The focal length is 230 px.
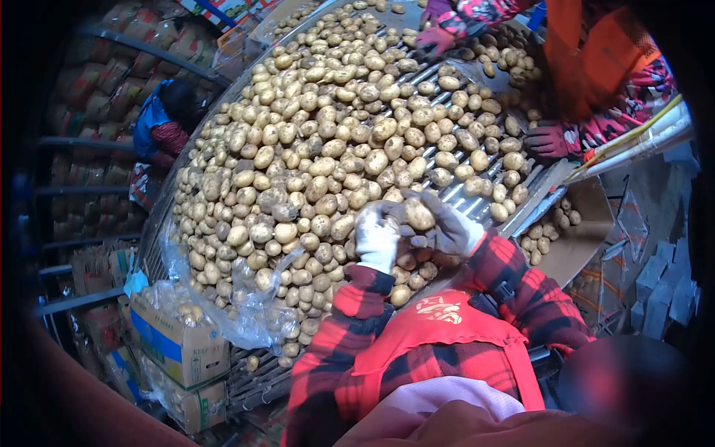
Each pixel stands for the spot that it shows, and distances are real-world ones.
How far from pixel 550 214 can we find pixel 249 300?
1060 millimetres

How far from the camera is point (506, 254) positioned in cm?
33.1

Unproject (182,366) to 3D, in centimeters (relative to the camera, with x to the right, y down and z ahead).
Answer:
(-57.5, 44.7, 47.5)

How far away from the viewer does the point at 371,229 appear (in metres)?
0.385

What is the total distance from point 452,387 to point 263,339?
1.824ft

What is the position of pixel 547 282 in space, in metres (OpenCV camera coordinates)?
(0.322, 0.090, 0.283)

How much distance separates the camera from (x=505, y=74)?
0.487m

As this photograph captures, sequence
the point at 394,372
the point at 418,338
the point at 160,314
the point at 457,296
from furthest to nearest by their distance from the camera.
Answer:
the point at 160,314 > the point at 457,296 > the point at 418,338 > the point at 394,372

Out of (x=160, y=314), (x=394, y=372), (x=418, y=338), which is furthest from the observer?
(x=160, y=314)

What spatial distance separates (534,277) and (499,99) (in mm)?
487

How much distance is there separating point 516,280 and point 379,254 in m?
0.249

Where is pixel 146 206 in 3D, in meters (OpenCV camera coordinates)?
(-2.239, -0.245, 1.621)

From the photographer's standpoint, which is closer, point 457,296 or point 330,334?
point 330,334

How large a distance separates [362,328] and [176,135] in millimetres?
1414

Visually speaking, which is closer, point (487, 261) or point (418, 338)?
point (418, 338)

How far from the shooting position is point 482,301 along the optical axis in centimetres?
36.6

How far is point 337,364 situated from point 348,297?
0.394 feet

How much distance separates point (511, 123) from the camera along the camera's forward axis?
1.523ft

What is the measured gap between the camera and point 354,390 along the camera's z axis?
0.223 metres

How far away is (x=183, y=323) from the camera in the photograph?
0.544m

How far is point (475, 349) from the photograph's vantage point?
20.0 centimetres

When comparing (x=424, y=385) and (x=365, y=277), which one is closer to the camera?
(x=424, y=385)

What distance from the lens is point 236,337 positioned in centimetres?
57.1
